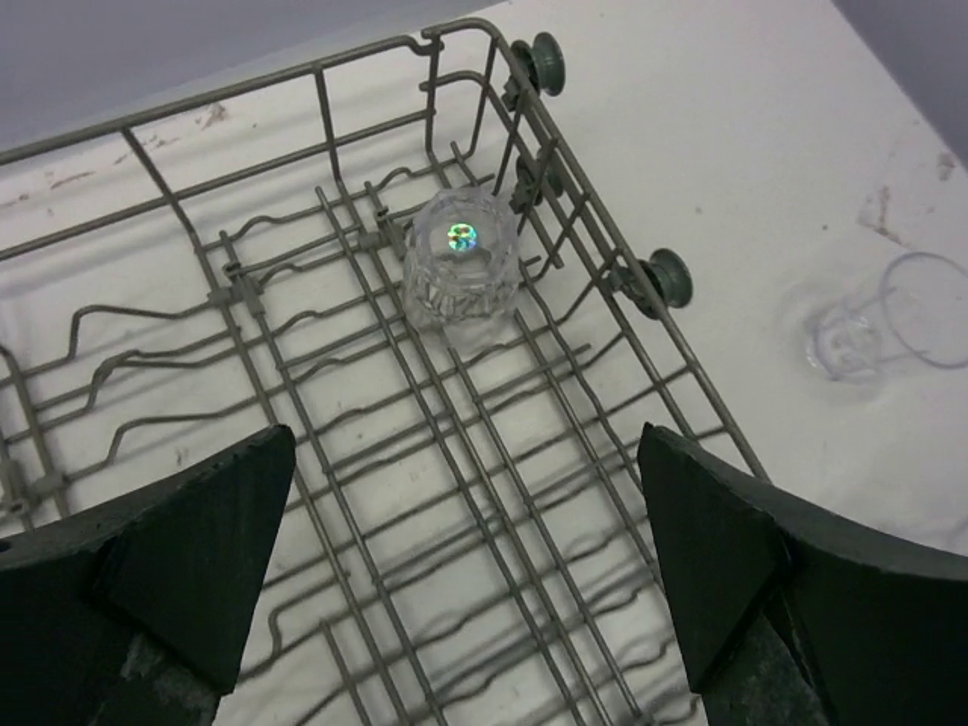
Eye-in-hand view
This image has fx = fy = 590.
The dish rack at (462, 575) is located 6.5 in from the end effector's fingertips.
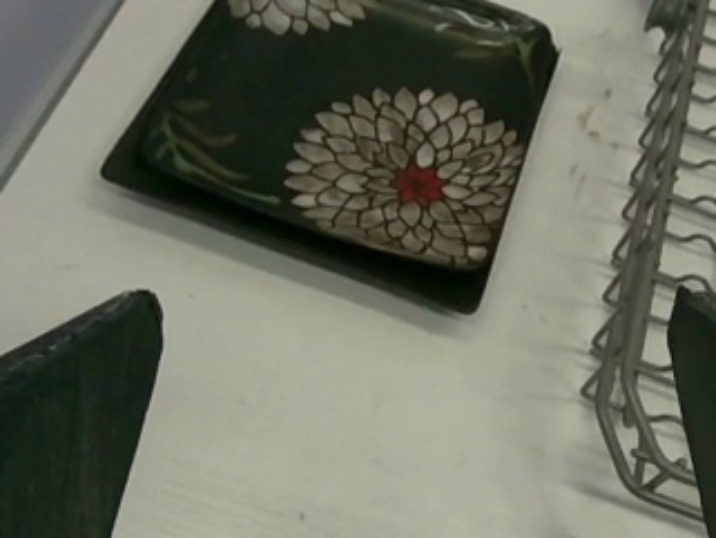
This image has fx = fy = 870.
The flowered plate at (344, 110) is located 14.3 in from the end effector's fingertips.
